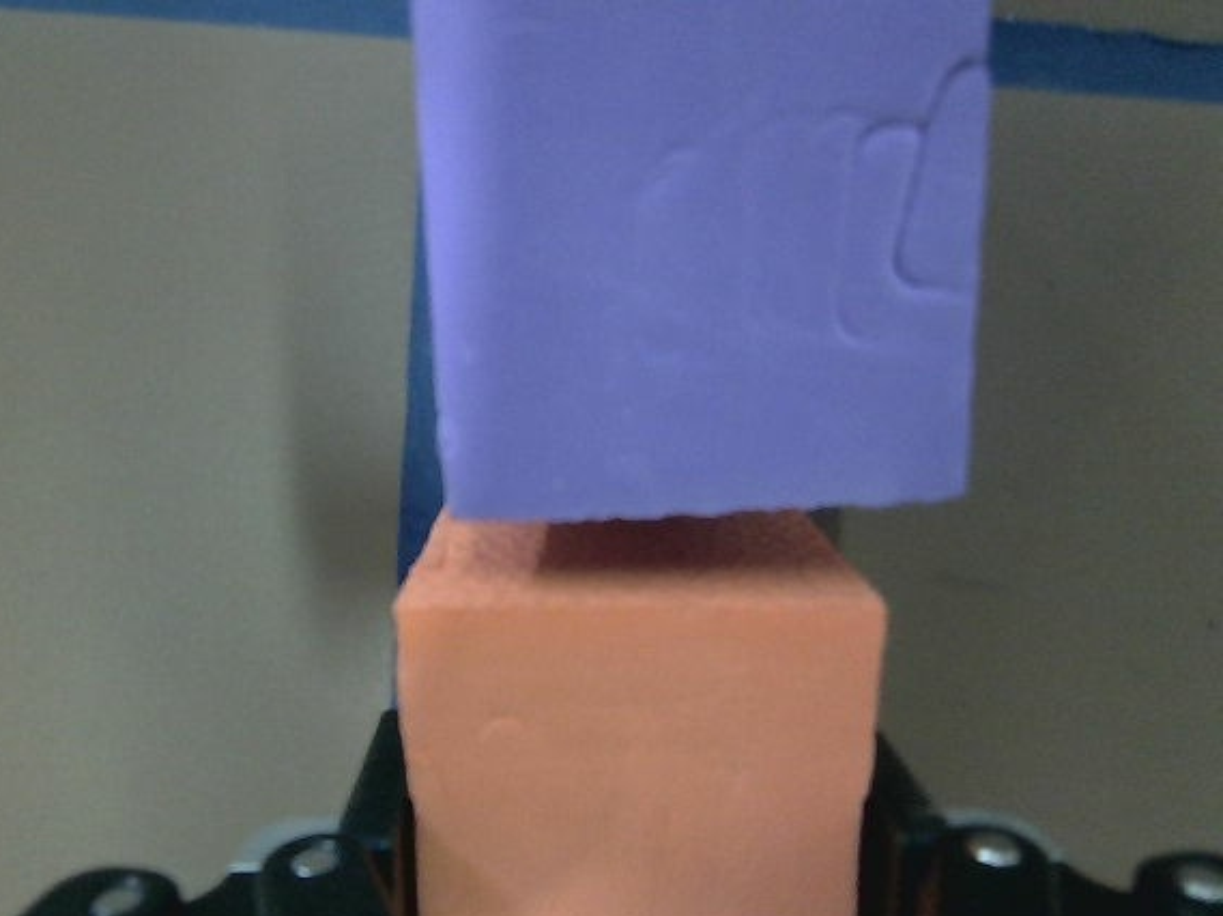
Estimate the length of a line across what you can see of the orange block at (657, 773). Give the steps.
Physical span ≈ 5.6 cm
Opposite edges: (408, 772), (868, 775)
Apparent span = √((868 − 408)² + (775 − 772)²) = 460 px
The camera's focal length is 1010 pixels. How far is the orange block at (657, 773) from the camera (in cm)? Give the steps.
Depth = focal length × physical span / apparent span = 1010 × 5.6 / 460 = 12.3 cm
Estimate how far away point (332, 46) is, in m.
0.16
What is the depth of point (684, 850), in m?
0.12
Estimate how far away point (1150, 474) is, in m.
0.17
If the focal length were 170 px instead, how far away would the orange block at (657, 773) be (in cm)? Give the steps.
Depth = focal length × physical span / apparent span = 170 × 5.6 / 460 = 2.1 cm
